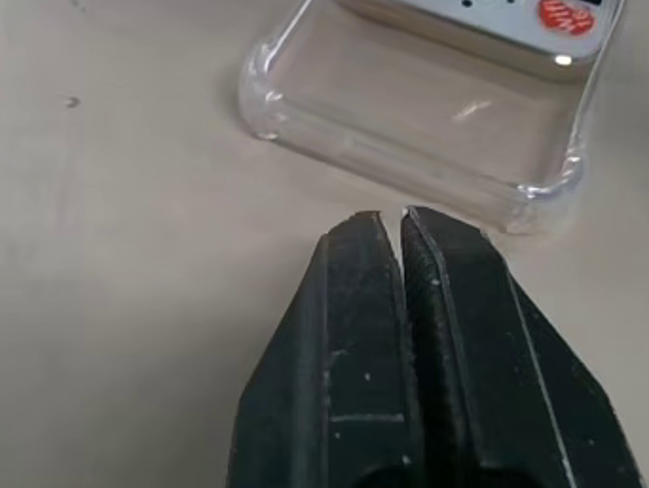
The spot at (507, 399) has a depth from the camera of 61 mm.
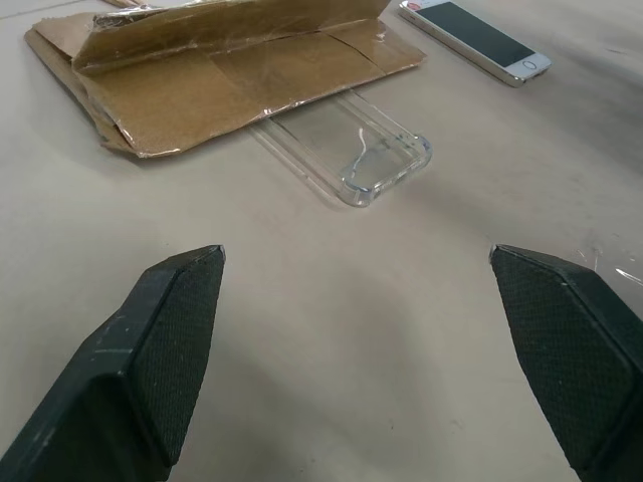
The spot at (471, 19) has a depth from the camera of 313 mm.
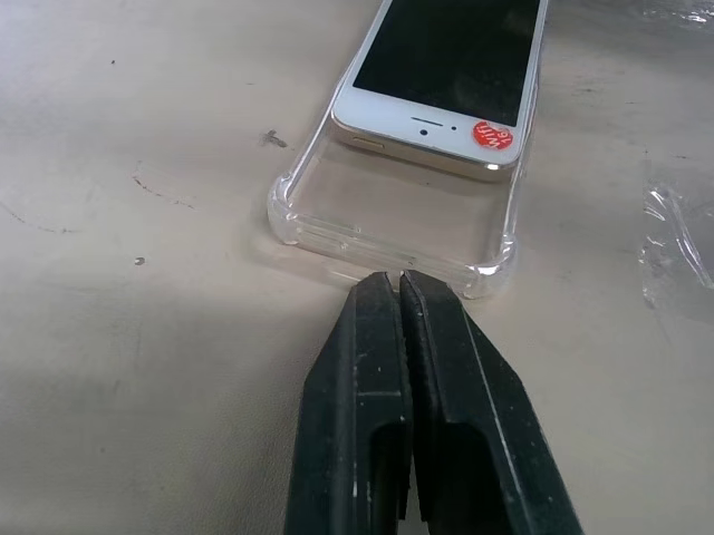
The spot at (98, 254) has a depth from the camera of 108 mm.
